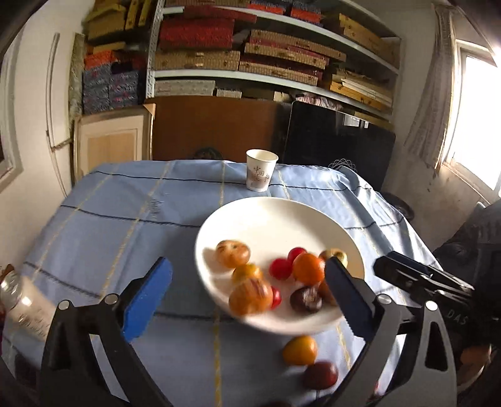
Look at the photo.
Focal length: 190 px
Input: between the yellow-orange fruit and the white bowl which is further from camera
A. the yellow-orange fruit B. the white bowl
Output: B
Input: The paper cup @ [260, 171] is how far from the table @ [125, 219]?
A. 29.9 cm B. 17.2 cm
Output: A
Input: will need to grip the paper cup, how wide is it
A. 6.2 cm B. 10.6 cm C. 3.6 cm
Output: A
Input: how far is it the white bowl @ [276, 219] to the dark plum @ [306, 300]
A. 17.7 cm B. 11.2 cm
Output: A
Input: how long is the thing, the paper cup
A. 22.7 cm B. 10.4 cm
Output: B
